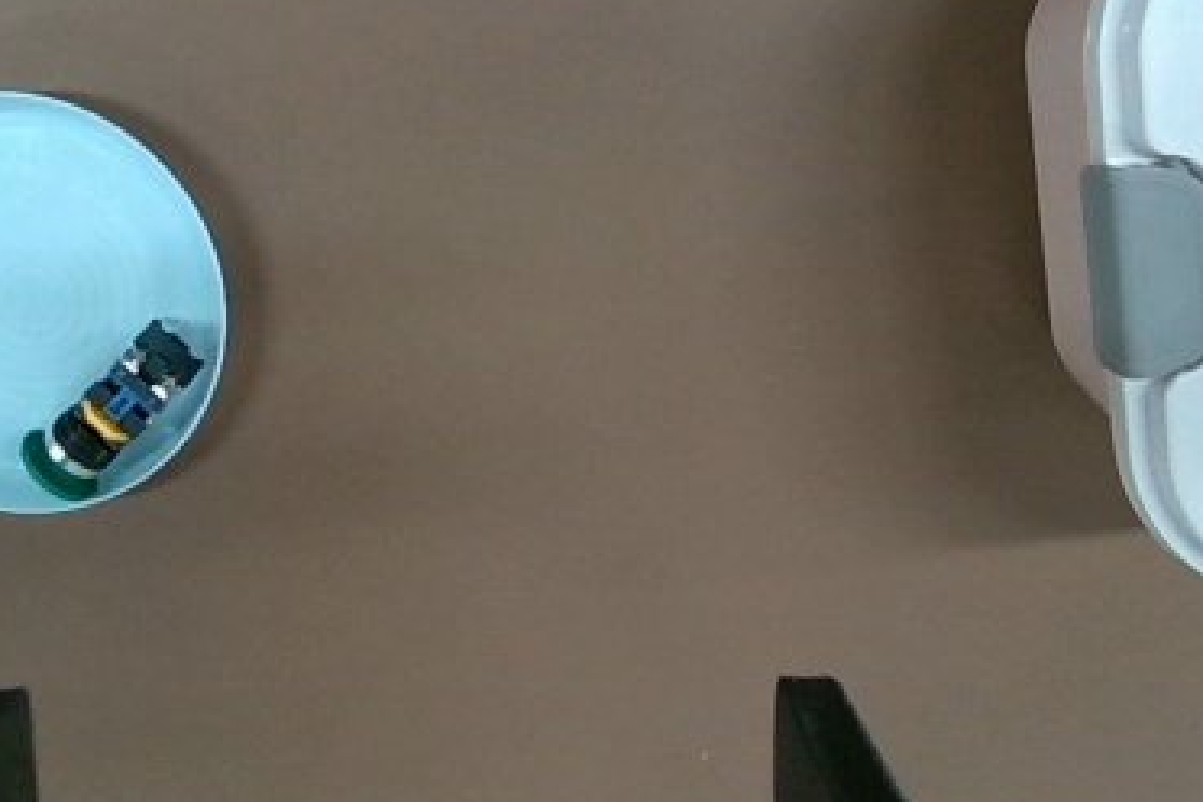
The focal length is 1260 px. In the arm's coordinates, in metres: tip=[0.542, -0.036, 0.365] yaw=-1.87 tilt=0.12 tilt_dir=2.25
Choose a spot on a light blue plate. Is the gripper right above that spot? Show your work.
Light blue plate: pixel (4, 234)
Going straight down, the gripper lands at: (526, 215)
Offset right in the picture ≈ -0.225 m
Offset up in the picture ≈ -0.007 m
Picture right, in the arm's axes = (cos(yaw), sin(yaw)) = (cos(-1.87), sin(-1.87)) = (-0.295, -0.956)
Picture up, in the arm's axes = (-sin(yaw), cos(yaw)) = (0.956, -0.295)
Move = offset right · picture right + offset up · picture up = -0.225 · (-0.295, -0.956) + (-0.007) · (0.956, -0.295) = (0.060, 0.217) m
Target = tip + move = (0.542, -0.036) + (0.060, 0.217) = (0.602, 0.181) m
Distance to move = √(0.060² + 0.217²) = 0.225 m
Lined up (within 0.02 m)? 0.225 ≥ 0.02, so no
